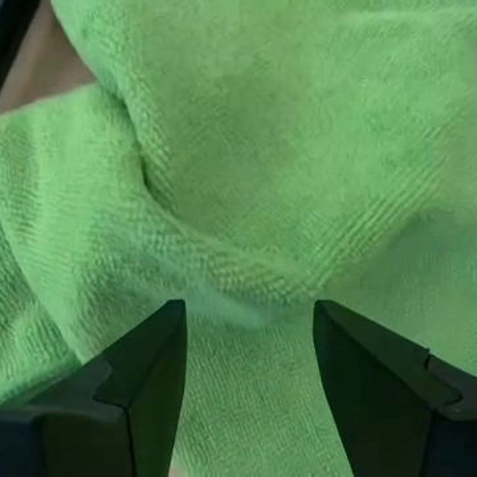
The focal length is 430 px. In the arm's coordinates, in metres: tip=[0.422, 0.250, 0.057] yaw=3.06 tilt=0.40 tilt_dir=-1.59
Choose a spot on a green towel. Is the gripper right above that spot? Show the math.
Green towel: pixel (361, 153)
Going straight down, the gripper lands at: (249, 312)
Error right in the picture ≈ 0.035 m
Error up in the picture ≈ 0.048 m
Picture right, in the arm's axes = (cos(yaw), sin(yaw)) = (cos(3.06), sin(3.06)) = (-0.997, 0.082)
Picture up, in the arm's axes = (-sin(yaw), cos(yaw)) = (-0.082, -0.997)
Move = error right × picture right + error up × picture up = 0.035 × (-0.997, 0.082) + 0.048 × (-0.082, -0.997) = (-0.039, -0.045) m
Goal = tip + move = (0.422, 0.250) + (-0.039, -0.045) = (0.383, 0.205) m
Length of the move = √((-0.039)² + (-0.045)²) = 0.060 m
Lined up (within 0.02 m)? 0.060 ≥ 0.02, so no
